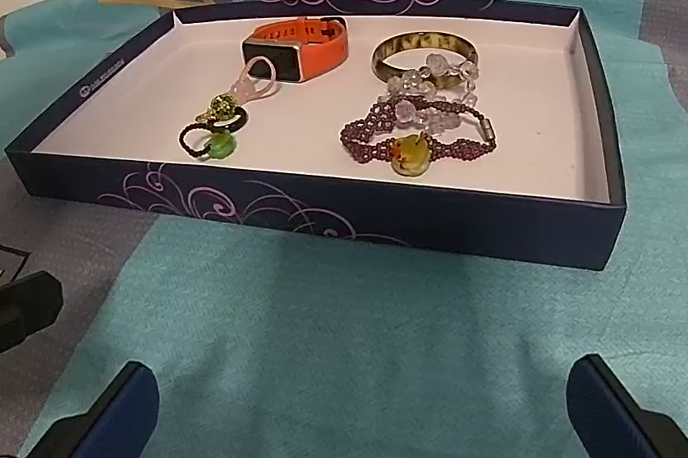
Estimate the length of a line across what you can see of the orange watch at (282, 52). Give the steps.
True span ≈ 6.4 cm
Edge pixels: (244, 60), (347, 39)
Span in the image = √((347 − 244)² + (60 − 39)²) = 105 px
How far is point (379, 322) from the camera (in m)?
0.166
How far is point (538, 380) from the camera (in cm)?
14.2
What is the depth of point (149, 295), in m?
0.185
